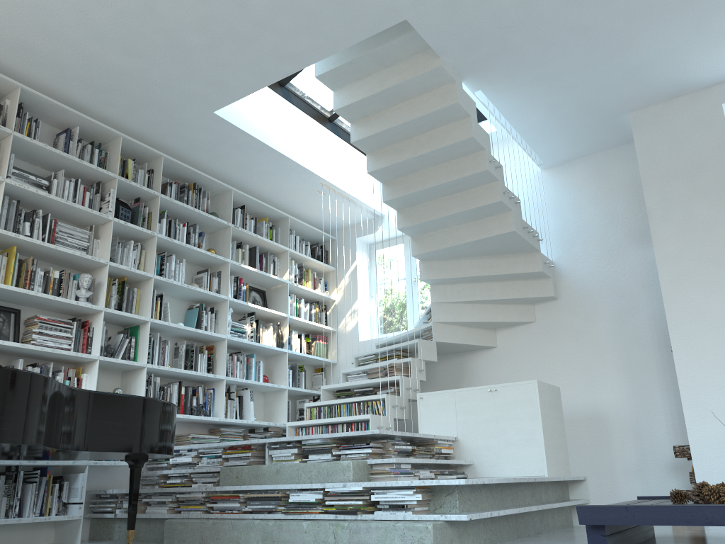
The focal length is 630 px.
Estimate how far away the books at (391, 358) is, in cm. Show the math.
Endpoints: (379, 360), (406, 358)
Actual size: about 25.1 cm
Size in pixels = sqrt((406 - 379)^2 + (360 - 358)^2) = 27 px
Distance = focal length * actual size / size in pixels = 630 * 25.1 / 27 = 585.7 cm
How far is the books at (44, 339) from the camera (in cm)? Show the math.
Endpoints: (23, 336), (72, 340)
Actual size: about 35.3 cm
Size in pixels = sqrt((72 - 23)^2 + (340 - 336)^2) = 49 px
Distance = focal length * actual size / size in pixels = 630 * 35.3 / 49 = 453.9 cm
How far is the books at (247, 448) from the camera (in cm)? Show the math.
Endpoints: (225, 447), (265, 449)
Actual size: about 30.0 cm
Size in pixels = sqrt((265 - 225)^2 + (449 - 447)^2) = 40 px
Distance = focal length * actual size / size in pixels = 630 * 30.0 / 40 = 472.5 cm
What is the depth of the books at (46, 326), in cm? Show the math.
Endpoints: (26, 326), (72, 330)
Actual size: about 33.3 cm
Size in pixels = sqrt((72 - 26)^2 + (330 - 326)^2) = 46 px
Distance = focal length * actual size / size in pixels = 630 * 33.3 / 46 = 456.1 cm
